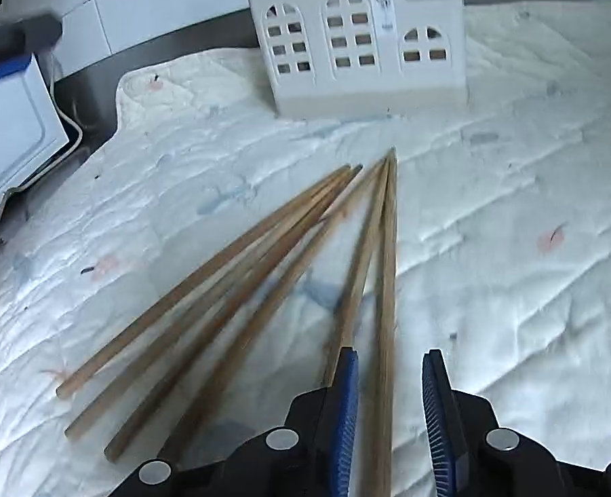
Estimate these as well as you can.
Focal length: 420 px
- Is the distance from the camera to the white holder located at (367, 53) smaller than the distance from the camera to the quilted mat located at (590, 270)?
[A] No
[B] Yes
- A
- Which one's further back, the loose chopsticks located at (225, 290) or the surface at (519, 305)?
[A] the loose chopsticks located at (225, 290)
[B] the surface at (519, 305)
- A
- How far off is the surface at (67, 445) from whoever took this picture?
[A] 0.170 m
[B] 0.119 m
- A
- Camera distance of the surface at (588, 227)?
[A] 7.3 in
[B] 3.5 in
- A
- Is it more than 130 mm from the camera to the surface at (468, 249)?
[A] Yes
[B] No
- A
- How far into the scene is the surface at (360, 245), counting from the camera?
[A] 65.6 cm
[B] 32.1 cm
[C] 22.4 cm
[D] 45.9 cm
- C
